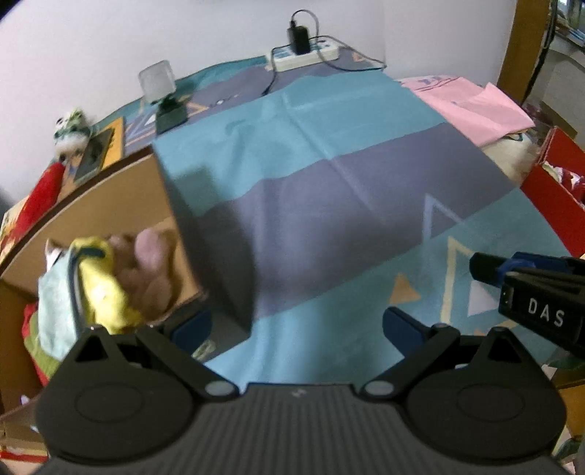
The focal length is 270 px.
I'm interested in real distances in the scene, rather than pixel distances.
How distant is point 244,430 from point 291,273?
22.9 cm

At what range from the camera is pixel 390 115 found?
396mm

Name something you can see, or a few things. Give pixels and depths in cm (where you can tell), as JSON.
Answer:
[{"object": "teal bedspread", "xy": [329, 121], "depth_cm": 39.6}, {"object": "yellow plush", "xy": [105, 289], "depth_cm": 18.1}, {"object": "brown cardboard box", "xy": [109, 205], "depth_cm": 26.7}, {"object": "pale blue cloth", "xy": [54, 307]}, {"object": "pinkish plush", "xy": [146, 263], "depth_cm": 25.8}]

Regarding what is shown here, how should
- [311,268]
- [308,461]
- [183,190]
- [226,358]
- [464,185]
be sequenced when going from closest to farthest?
[308,461] → [226,358] → [311,268] → [464,185] → [183,190]

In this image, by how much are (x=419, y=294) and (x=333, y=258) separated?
0.094 m

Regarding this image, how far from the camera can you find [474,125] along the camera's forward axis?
1.499 feet

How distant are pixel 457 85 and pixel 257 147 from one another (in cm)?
64.3

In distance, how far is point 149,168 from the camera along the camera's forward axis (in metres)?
0.263

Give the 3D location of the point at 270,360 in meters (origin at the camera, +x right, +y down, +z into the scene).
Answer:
(-0.025, 0.105, 0.225)

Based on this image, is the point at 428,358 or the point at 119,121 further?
the point at 119,121

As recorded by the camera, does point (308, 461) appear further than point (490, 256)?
No

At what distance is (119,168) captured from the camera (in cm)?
24.7

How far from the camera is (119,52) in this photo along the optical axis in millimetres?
380

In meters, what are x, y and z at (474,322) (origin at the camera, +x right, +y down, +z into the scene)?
(0.173, 0.079, 0.220)

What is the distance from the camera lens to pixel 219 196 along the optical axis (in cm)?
33.5

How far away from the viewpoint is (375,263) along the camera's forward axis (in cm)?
26.7

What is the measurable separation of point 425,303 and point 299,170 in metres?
0.221

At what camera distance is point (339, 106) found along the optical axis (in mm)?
416
